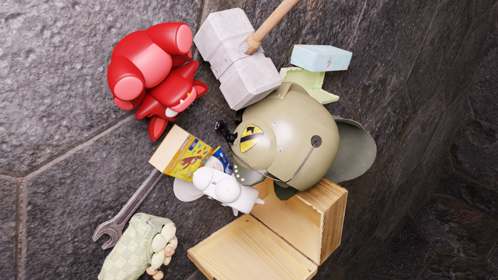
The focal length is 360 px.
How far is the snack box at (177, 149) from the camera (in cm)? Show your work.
Opposite edges: (194, 136), (167, 174)
Physical size ≈ 9.7 cm
Size in the image = √((194 − 167)² + (174 − 136)²) = 47 px
Depth = focal length × physical size / size in the image = 360 × 9.7 / 47 = 74.3 cm
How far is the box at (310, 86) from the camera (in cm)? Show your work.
Opposite edges: (281, 68), (338, 100)
Physical size ≈ 16.9 cm
Size in the image = √((338 − 281)² + (100 − 68)²) = 65 px
Depth = focal length × physical size / size in the image = 360 × 16.9 / 65 = 93.6 cm
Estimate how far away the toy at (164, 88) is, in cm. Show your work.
Opposite edges: (115, 104), (190, 29)
Physical size ≈ 18.1 cm
Size in the image = √((190 − 115)² + (104 − 29)²) = 106 px
Depth = focal length × physical size / size in the image = 360 × 18.1 / 106 = 61.5 cm
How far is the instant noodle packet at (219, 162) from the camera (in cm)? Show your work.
Opposite edges: (204, 162), (233, 172)
Physical size ≈ 7.3 cm
Size in the image = √((233 − 204)² + (172 − 162)²) = 31 px
Depth = focal length × physical size / size in the image = 360 × 7.3 / 31 = 84.8 cm
